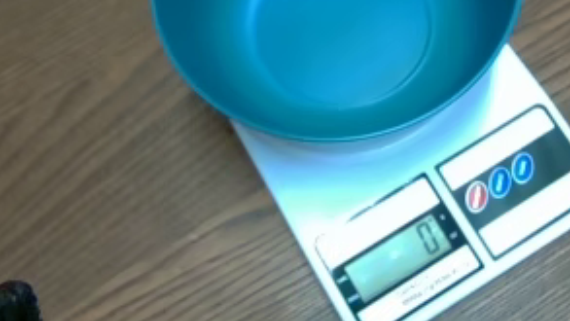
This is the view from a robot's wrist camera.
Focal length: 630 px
Is the surface at (232, 76) at less than 0.1m from the camera? Format: JSON
=> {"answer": false}
How far does the surface at (483, 288) lie from the point of view of this shot in meters? Format: JSON
=> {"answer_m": 0.324}
Between the surface at (131, 22) and the surface at (80, 314), how far is it in meters? Format: JSON
=> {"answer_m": 0.173}
What is the Euclidean distance between the surface at (483, 288) and the surface at (232, 76) in meters? Format: JSON
=> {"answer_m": 0.168}
What is the depth value of the surface at (80, 314) in meters? Format: JSON
=> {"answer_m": 0.356}
